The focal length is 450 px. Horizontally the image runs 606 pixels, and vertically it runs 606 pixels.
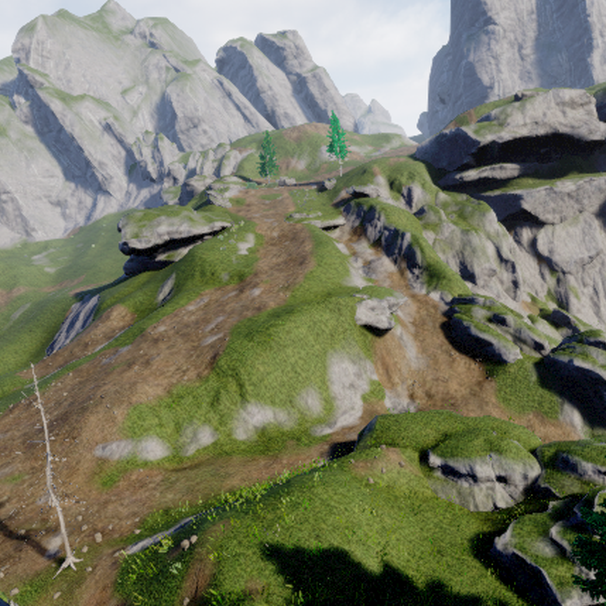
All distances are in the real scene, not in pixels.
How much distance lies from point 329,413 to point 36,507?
1726 centimetres

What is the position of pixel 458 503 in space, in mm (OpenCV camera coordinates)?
(7563, 9605, 21866)

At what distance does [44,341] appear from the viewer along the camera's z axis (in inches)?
2511

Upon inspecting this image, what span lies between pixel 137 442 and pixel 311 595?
16320mm

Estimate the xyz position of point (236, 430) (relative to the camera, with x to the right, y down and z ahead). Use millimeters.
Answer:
(-4165, 8137, 30375)

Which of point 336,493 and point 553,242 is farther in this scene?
point 553,242

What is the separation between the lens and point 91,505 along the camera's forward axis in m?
24.8

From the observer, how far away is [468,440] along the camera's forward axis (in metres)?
23.1

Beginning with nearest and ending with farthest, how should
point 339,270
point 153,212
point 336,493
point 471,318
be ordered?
point 336,493
point 471,318
point 339,270
point 153,212

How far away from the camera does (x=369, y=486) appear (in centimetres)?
2123

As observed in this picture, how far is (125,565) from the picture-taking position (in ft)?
65.4

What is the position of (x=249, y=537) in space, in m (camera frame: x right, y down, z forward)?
(-1.93, 8.76, 17.84)

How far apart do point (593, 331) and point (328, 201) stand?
1705 inches

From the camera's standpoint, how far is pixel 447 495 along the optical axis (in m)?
21.9

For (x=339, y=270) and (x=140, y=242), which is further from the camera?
(x=140, y=242)

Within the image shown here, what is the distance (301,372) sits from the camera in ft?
108

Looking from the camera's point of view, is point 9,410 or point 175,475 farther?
point 9,410

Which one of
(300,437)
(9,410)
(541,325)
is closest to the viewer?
(300,437)

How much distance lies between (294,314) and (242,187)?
1827 inches

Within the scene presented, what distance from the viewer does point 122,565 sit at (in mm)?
19999

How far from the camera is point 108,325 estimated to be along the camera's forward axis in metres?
47.6

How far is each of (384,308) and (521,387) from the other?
12023 millimetres

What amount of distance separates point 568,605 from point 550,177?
6409cm
